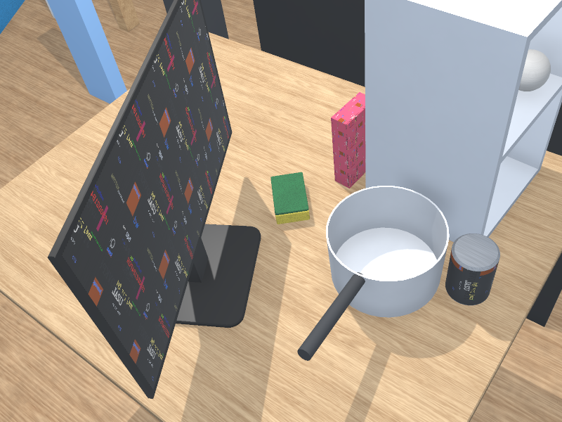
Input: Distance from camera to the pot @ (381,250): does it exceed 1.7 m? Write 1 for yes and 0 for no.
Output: 0
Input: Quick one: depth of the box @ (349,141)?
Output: I'd say 1.091 m.
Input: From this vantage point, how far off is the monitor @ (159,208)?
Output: It's 0.832 m away.
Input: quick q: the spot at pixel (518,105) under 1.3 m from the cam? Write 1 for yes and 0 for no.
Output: 1
